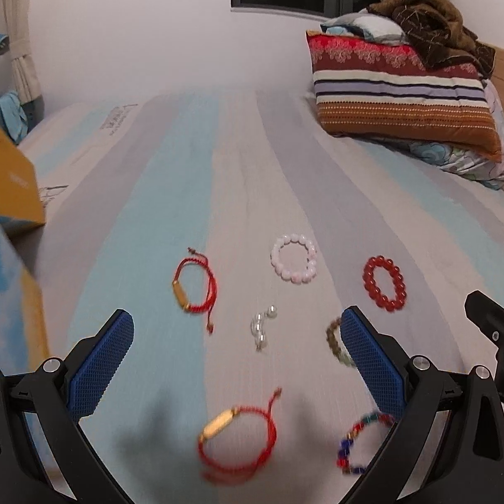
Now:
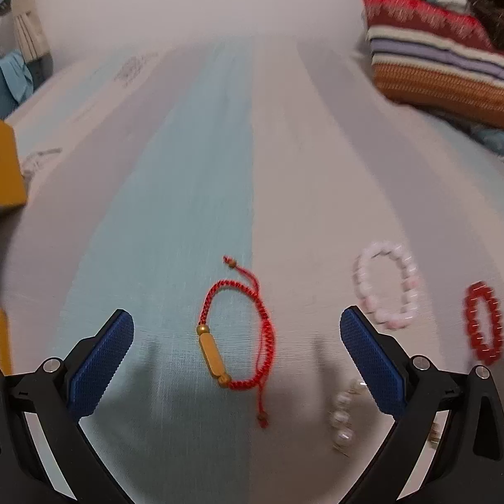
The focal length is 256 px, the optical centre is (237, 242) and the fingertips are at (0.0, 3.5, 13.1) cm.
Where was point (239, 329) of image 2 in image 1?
[196, 282]
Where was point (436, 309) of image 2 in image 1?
[333, 272]
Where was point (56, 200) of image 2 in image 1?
[71, 221]
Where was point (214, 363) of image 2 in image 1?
[181, 298]
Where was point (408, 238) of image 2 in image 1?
[313, 230]
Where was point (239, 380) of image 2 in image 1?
[197, 306]
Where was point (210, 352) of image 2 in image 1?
[179, 293]
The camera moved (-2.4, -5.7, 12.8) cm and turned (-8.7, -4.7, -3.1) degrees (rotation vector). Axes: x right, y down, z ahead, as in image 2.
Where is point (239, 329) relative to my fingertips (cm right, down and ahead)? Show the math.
Match in image 1: (196, 282)
Lens distortion: small
Corrected for the turn = (196, 282) rotated by (8.7, 4.7, 3.1) degrees = (217, 241)
Parallax in y = 241 − 329 = -88 px
Pixels from centre = 241 − 242 = -1 px
Depth = (focal length × move down − pixels from centre × move ahead) / parallax = (256 × (-5.7) − (-1) × 12.8) / (-88) = (-1459.2 − (-12.8)) / (-88) = -1446.4 / (-88) = 16.4 cm
Right of the camera ≈ 0.2 cm
Down from the camera ≈ 5.9 cm
Offset = (right, down, depth) − fingertips = (0.2, 5.9, 16.4) − (0.0, 3.5, 13.1) = (0.2, 2.4, 3.3) cm
If I closed now, would that point be between the fingertips? no
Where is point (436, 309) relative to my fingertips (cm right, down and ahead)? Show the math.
Match in image 1: (333, 272)
Lens distortion: too large to triangulate
Depth ≈ 15.9 cm
Right of the camera ≈ 16.6 cm
Down from the camera ≈ 5.6 cm
Offset = (right, down, depth) − fingertips = (16.6, 5.6, 15.9) − (0.0, 3.5, 13.1) = (16.6, 2.1, 2.8) cm
If I closed now, would that point be between the fingertips? no
